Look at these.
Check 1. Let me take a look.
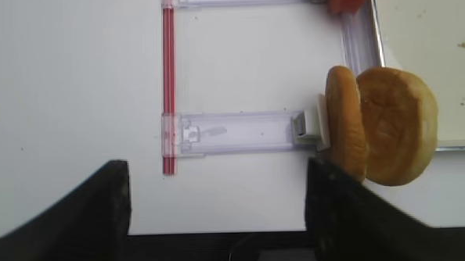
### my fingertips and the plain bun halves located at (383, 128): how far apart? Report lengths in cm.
20.3 cm

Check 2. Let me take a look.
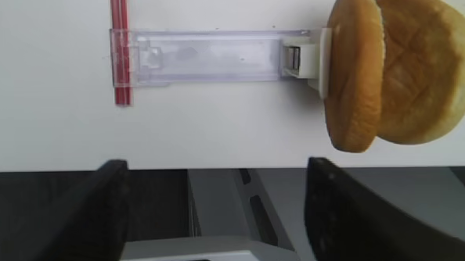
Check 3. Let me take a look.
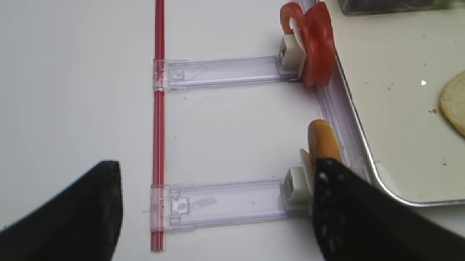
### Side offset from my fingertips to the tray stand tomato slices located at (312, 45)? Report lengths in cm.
Right 9.1 cm

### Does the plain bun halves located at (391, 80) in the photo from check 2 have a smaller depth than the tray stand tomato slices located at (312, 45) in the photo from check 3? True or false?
True

